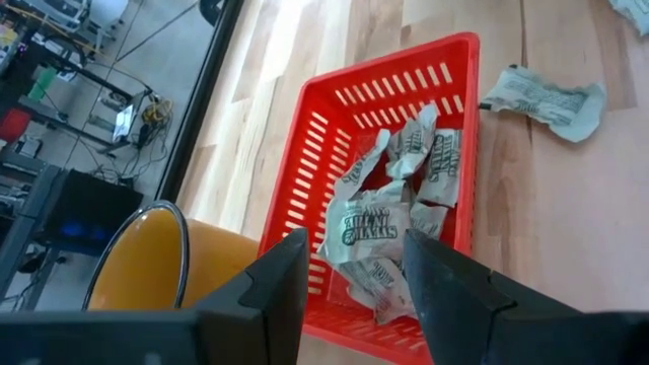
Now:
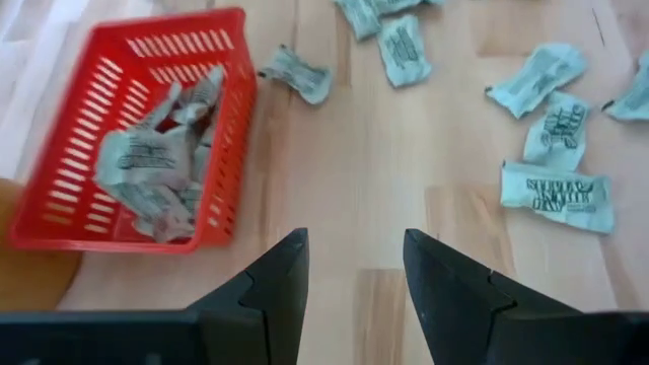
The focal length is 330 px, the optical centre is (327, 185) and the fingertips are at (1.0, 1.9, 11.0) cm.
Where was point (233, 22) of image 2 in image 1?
[460, 52]
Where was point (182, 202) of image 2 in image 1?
[403, 275]
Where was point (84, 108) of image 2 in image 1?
[299, 168]
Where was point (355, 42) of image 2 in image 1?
[636, 40]
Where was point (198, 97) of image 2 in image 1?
[410, 144]
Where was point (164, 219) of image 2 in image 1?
[388, 298]
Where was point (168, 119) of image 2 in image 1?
[380, 172]
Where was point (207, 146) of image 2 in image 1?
[428, 204]
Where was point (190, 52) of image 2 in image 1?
[398, 93]
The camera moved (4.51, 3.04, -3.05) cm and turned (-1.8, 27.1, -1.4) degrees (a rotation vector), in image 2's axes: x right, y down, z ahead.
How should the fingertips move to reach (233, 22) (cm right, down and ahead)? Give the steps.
Same point in image 1: (460, 52)
Lens distortion: small
With the camera's turn undone = (460, 52) rotated by (1.8, -27.1, 1.4) degrees = (301, 51)
Disparity in x = 301 - 233 = 68 px
Pixels from centre = 301 - 327 = -26 px
Depth = (focal length * move right - pixels from centre * move ahead) / disparity = (330 * 4.51 - (-26) * (-3.05)) / 68 = (1488.3 - 79.3) / 68 = 1409 / 68 = 20.7 cm
Right of the camera = (x - centre x) * depth / focal length = (233 - 327) * 20.7 / 330 = -5.9 cm
Down from the camera = (y - centre y) * depth / focal length = (22 - 185) * 20.7 / 330 = -10.2 cm
Offset = (right, down, depth) - fingertips = (-5.9, -10.2, 20.7) - (1.0, 1.9, 11.0) = (-6.9, -12.1, 9.7) cm
Between the fingers? no
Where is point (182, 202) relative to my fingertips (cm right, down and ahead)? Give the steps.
Same point in image 1: (403, 275)
Lens distortion: small
With the camera's turn undone = (403, 275) rotated by (1.8, -27.1, 1.4) degrees = (242, 264)
Disparity in y = 264 - 202 = 62 px
Pixels from centre = 264 - 185 = 79 px
Depth = (focal length * move down - pixels from centre * move ahead) / disparity = (330 * 3.04 - 79 * (-3.05)) / 62 = (1003.2 - (-240.95)) / 62 = 1244.15 / 62 = 20.1 cm
Right of the camera = (x - centre x) * depth / focal length = (182 - 327) * 20.1 / 330 = -8.8 cm
Down from the camera = (y - centre y) * depth / focal length = (202 - 185) * 20.1 / 330 = 1.0 cm
Offset = (right, down, depth) - fingertips = (-8.8, 1.0, 20.1) - (1.0, 1.9, 11.0) = (-9.8, -0.9, 9.1) cm
Between the fingers? no
